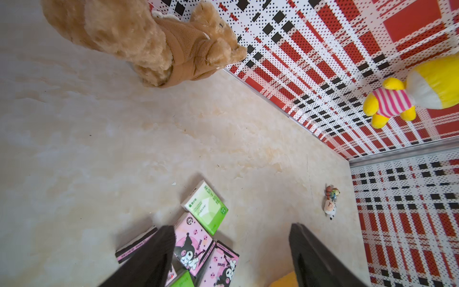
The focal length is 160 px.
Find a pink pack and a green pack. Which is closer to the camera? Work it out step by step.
Pink pack: at (195, 243), depth ≈ 25.6 cm
Green pack: at (203, 203), depth ≈ 28.2 cm
Compare the depths: 25.6 < 28.2
Closer to the camera: pink pack
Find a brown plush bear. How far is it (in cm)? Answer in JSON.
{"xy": [174, 51], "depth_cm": 25.1}
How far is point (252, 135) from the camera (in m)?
0.45
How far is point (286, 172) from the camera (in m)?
0.49
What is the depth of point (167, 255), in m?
0.09
